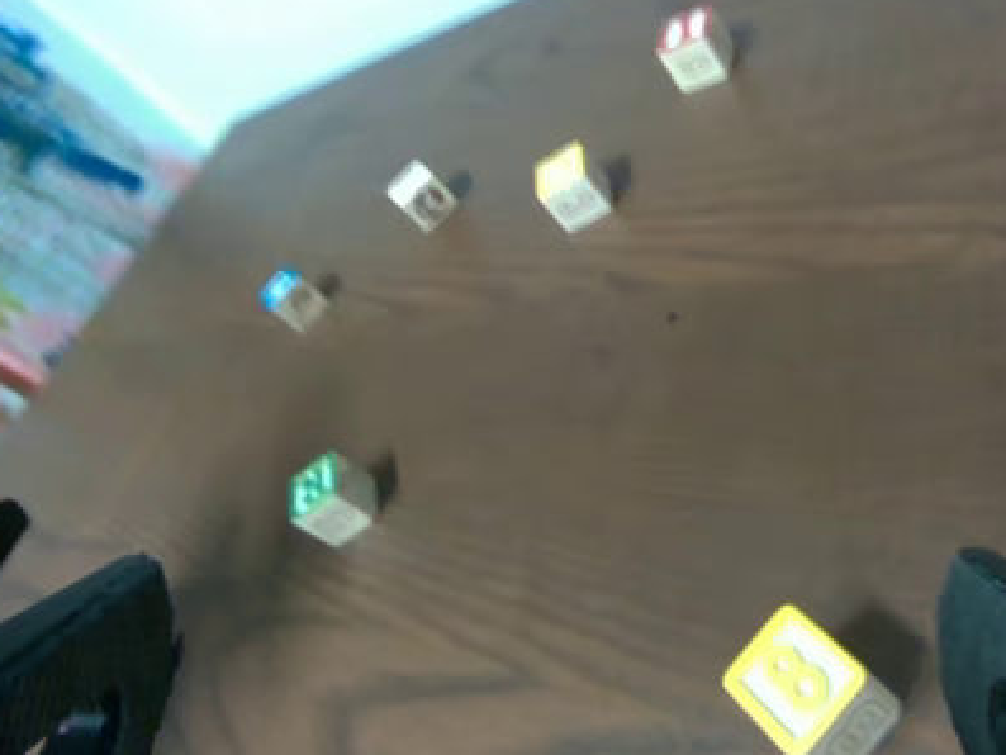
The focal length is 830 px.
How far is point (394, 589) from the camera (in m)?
0.37
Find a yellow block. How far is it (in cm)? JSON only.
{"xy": [558, 171], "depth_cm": 43.9}
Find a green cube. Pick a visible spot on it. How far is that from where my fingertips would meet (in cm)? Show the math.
Where the fingertips would meet: at (540, 619), depth ≈ 9.5 cm
Green cube: at (333, 487), depth ≈ 39.4 cm
Forward = object depth − fingertip depth = 39.4 − 9.5 = 29.9 cm
Right of the fingertips ≈ -10.0 cm
Down from the fingertips ≈ 4.7 cm
Distance = √(forward² + right² + down²) = √(29.9² + (-10.0)² + 4.7²) = 31.9 cm
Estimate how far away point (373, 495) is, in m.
0.42
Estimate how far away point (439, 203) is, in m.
0.55
